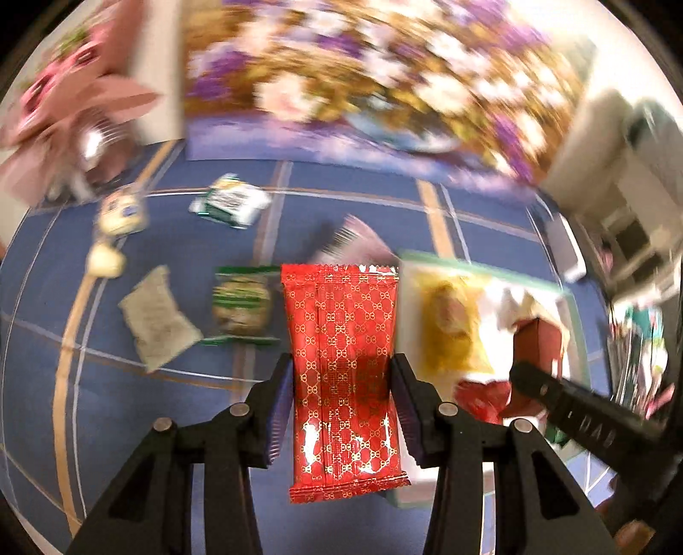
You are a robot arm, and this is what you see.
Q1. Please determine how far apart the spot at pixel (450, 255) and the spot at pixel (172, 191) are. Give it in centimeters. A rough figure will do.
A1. 38cm.

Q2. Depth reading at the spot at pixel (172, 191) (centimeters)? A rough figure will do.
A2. 29cm.

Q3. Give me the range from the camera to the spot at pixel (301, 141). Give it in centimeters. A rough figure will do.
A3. 31cm.

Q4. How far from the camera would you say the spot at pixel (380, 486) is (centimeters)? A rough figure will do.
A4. 10cm.

